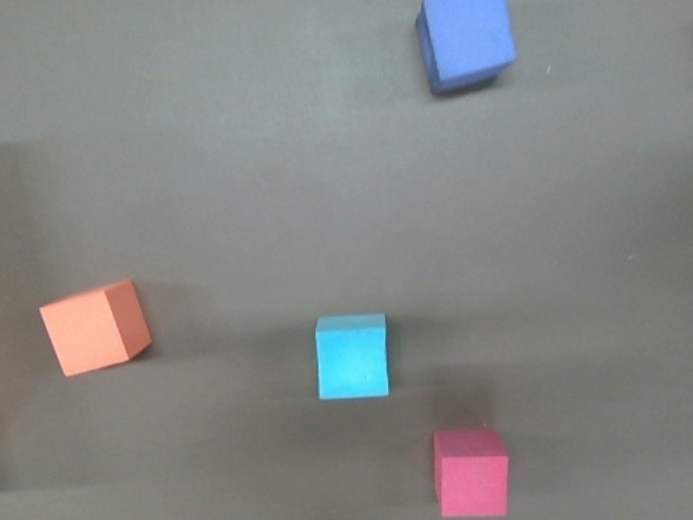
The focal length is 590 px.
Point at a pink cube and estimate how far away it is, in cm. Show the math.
Pixel: (469, 457)
Endpoints: (470, 431), (470, 516)
Size in pixels = 516 - 431 = 85 px
Real size ~ 7.7 cm
Depth = focal length * real size / size in pixels = 590 * 7.7 / 85 = 53.4 cm
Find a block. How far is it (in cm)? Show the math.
Pixel: (97, 331)
Endpoints: (54, 343), (143, 314)
Size in pixels = sqrt((143 - 54)**2 + (343 - 314)**2) = 94 px
Real size ~ 7.9 cm
Depth = focal length * real size / size in pixels = 590 * 7.9 / 94 = 49.6 cm
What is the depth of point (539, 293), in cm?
53.7
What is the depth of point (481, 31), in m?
0.43
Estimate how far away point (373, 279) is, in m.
0.54
